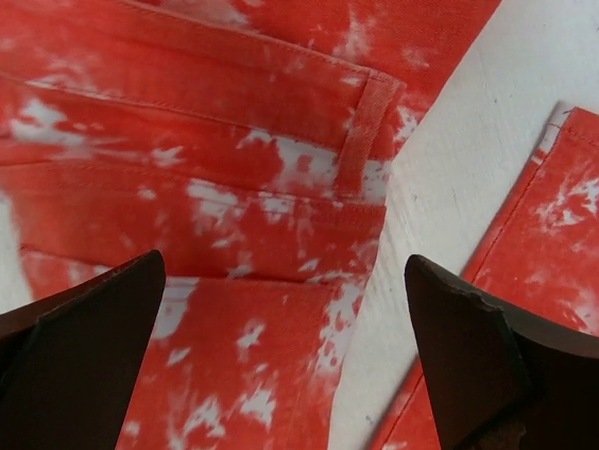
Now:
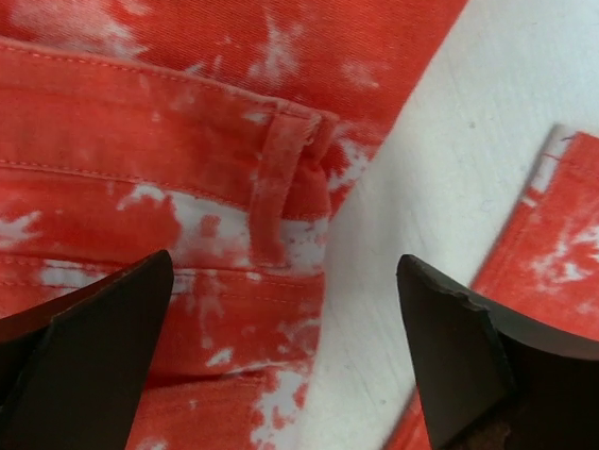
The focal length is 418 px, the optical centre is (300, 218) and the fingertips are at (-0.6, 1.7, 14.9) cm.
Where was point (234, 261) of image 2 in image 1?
[321, 192]
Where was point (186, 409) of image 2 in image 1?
[280, 301]
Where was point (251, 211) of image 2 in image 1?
[343, 151]
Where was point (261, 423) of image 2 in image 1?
[328, 324]
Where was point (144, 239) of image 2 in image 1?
[256, 171]
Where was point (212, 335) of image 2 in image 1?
[305, 248]
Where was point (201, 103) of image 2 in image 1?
[307, 69]
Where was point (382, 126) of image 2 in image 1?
[430, 97]
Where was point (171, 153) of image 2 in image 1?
[280, 107]
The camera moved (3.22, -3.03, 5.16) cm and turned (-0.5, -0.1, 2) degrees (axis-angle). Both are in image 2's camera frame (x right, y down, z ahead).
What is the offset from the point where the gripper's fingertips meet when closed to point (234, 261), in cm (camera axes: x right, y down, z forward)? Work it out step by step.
In image 1: (321, 192)
Lens distortion: small
Without the rotation = (321, 192) rotated by (0.5, 0.1, -2) degrees = (321, 188)
Disparity in x = 321 − 234 = 87 px
Pixels from centre = 321 − 300 = 21 px
Depth = (focal length × move right − pixels from centre × move ahead) / disparity = (418 × 3.22 − 21 × 5.16) / 87 = (1345.96 − 108.36) / 87 = 1237.6 / 87 = 14.2 cm
Right of the camera = (x − centre x) × depth / focal length = (234 − 300) × 14.2 / 418 = -2.2 cm
Down from the camera = (y − centre y) × depth / focal length = (261 − 218) × 14.2 / 418 = 1.5 cm
Offset = (right, down, depth) − fingertips = (-2.2, 1.5, 14.2) − (-0.6, 1.7, 14.9) = (-1.6, -0.2, -0.7) cm
Is that point where the fingertips would close? yes
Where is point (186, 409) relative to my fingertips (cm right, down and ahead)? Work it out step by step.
In image 1: (280, 301)
Lens distortion: small
Without the rotation = (280, 301) rotated by (0.5, 0.1, -2) degrees = (284, 298)
Disparity in y = 298 − 409 = -111 px
Pixels from centre = 298 − 218 = 80 px
Depth = (focal length × move down − pixels from centre × move ahead) / disparity = (418 × (-3.03) − 80 × 5.16) / (-111) = (-1266.54 − 412.8) / (-111) = -1679.34 / (-111) = 15.1 cm
Right of the camera = (x − centre x) × depth / focal length = (186 − 300) × 15.1 / 418 = -4.1 cm
Down from the camera = (y − centre y) × depth / focal length = (409 − 218) × 15.1 / 418 = 6.9 cm
Offset = (right, down, depth) − fingertips = (-4.1, 6.9, 15.1) − (-0.6, 1.7, 14.9) = (-3.5, 5.2, 0.2) cm
Is that point where the fingertips would close? no
